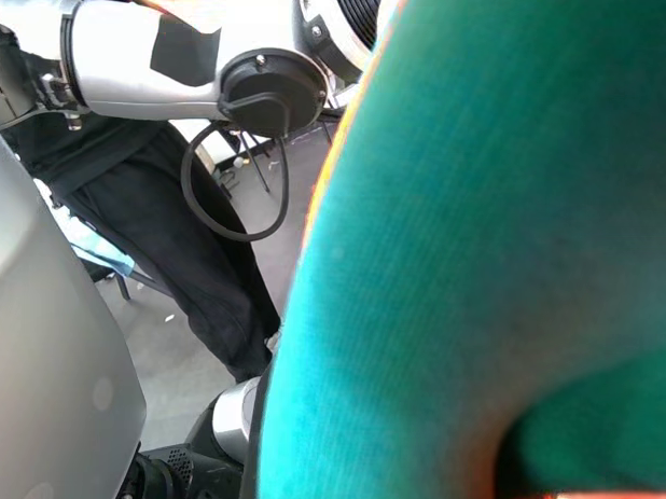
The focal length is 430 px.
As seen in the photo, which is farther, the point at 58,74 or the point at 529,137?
the point at 58,74

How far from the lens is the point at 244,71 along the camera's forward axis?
0.795 ft

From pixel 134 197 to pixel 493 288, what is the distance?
862 millimetres

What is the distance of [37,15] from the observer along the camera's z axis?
24.2cm

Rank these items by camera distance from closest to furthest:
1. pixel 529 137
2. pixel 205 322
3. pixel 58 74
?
pixel 529 137 < pixel 58 74 < pixel 205 322

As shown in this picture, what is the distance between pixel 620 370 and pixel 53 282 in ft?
0.722

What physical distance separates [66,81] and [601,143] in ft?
0.988

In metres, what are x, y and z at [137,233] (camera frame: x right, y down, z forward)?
(-0.390, -0.032, 0.836)

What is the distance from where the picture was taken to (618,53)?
0.040m

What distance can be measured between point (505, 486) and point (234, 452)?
34.3 centimetres

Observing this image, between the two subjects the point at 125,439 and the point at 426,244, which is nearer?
the point at 426,244

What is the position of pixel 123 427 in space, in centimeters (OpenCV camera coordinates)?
(-11.0, 9.3, 21.8)

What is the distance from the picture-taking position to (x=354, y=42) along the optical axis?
228mm

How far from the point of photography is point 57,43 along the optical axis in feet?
0.812

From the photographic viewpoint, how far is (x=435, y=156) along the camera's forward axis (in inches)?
1.79

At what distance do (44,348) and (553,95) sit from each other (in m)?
0.216

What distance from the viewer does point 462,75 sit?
1.68 inches

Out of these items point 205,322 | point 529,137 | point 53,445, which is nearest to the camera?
point 529,137

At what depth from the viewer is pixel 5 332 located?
0.172m

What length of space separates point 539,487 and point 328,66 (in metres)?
0.230

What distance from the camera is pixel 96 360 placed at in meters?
0.208

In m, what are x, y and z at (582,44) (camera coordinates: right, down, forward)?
(0.024, -0.020, 0.041)

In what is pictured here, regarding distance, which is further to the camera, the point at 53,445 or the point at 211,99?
the point at 211,99
